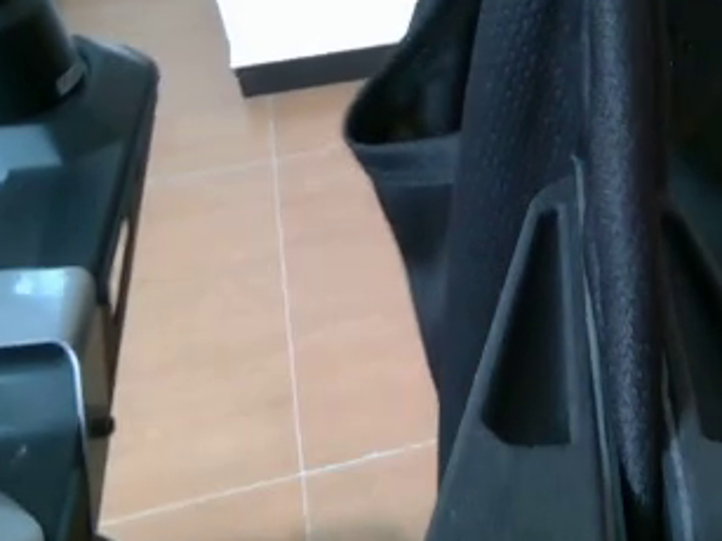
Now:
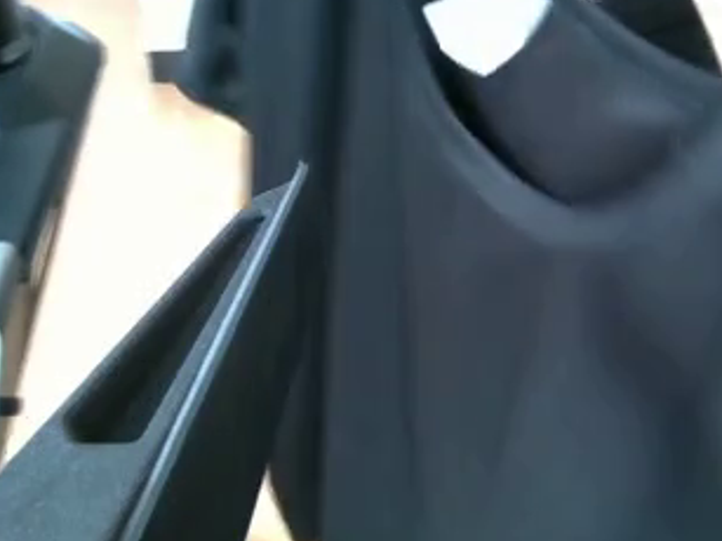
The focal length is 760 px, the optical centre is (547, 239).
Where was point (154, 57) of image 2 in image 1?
[239, 73]
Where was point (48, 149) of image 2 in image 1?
[112, 171]
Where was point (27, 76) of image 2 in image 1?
[83, 103]
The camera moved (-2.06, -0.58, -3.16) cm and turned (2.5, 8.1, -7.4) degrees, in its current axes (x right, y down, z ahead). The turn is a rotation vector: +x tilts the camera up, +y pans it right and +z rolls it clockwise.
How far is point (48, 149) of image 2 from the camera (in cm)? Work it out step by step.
In image 1: (112, 171)
Lens distortion: too large to triangulate
Depth by eye: about 43.7 cm
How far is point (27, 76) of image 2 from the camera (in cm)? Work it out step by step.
In image 1: (83, 103)
Lens distortion: too large to triangulate
Depth by eye: about 45.3 cm
